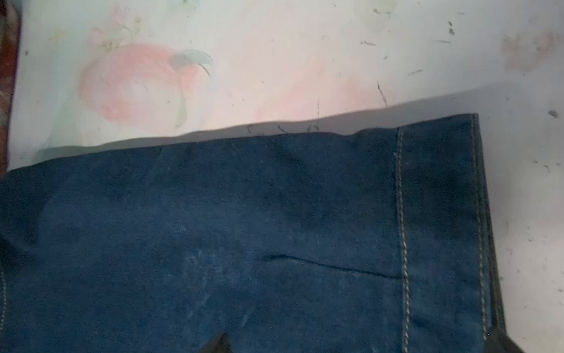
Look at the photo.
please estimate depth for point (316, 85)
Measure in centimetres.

It's roughly 23 centimetres from the lens.

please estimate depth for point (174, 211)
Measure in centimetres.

It's roughly 25 centimetres from the lens.

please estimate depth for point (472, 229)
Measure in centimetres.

It's roughly 14 centimetres from the lens.

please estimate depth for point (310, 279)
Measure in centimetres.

It's roughly 19 centimetres from the lens.

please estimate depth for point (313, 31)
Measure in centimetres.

It's roughly 23 centimetres from the lens.

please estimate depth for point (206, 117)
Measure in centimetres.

It's roughly 28 centimetres from the lens.

